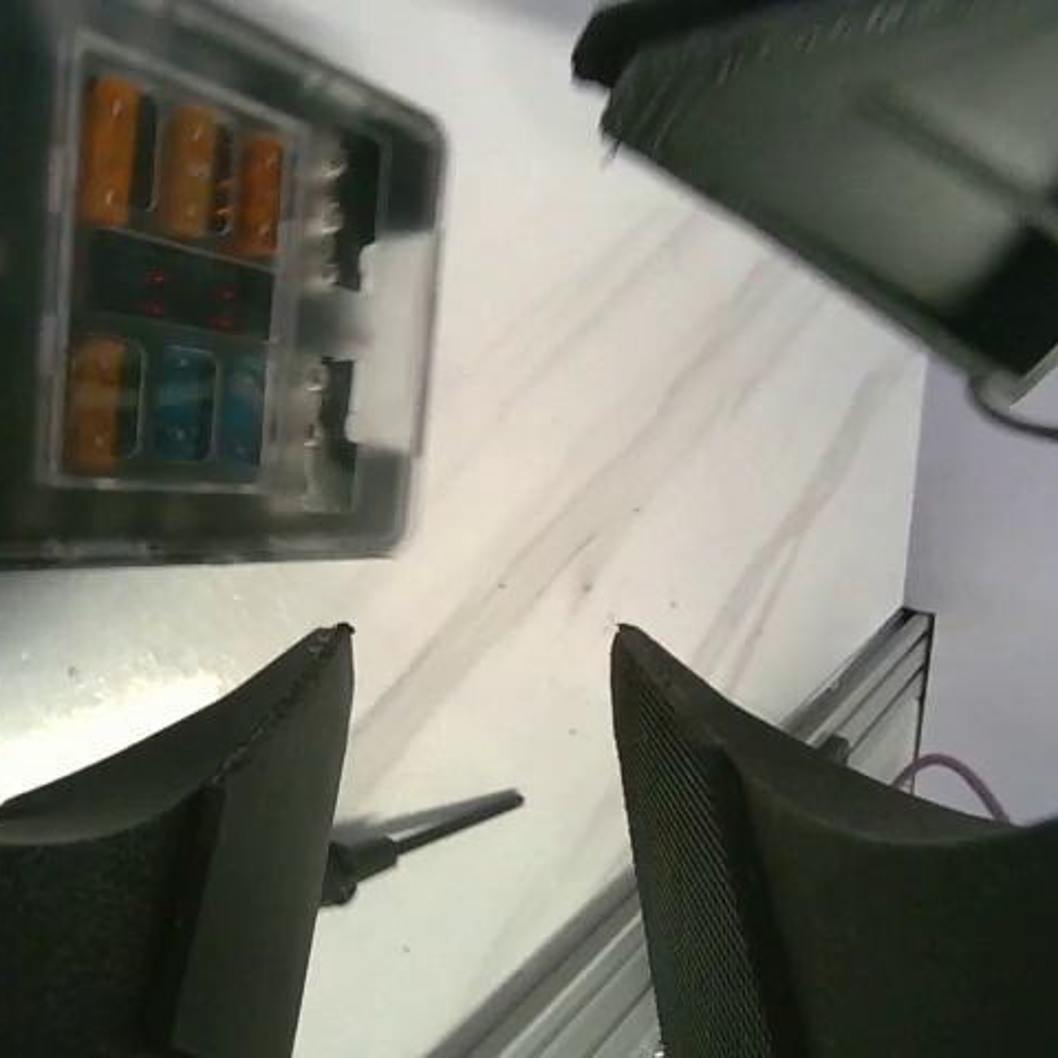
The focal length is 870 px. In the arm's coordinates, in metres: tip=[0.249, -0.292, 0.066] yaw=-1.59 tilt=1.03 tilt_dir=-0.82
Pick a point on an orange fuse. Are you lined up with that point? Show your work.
Orange fuse: pixel (111, 100)
Where the gripper would land if lowered vertically: (240, 574)
Gap right in the image ≈ -0.039 m
Gap up in the image ≈ 0.083 m
Image right, in the arm's axes = (cos(yaw), sin(yaw)) = (cos(-1.59), sin(-1.59)) = (-0.019, -1.000)
Image up, in the arm's axes = (-sin(yaw), cos(yaw)) = (1.000, -0.019)
Move = gap right × image right + gap up × image up = -0.039 × (-0.019, -1.000) + 0.083 × (1.000, -0.019) = (0.084, 0.037) m
Goal = tip + move = (0.249, -0.292) + (0.084, 0.037) = (0.333, -0.255) m
Length of the move = √(0.084² + 0.037²) = 0.092 m
Lined up (within 0.02 m)? 0.092 ≥ 0.02, so no
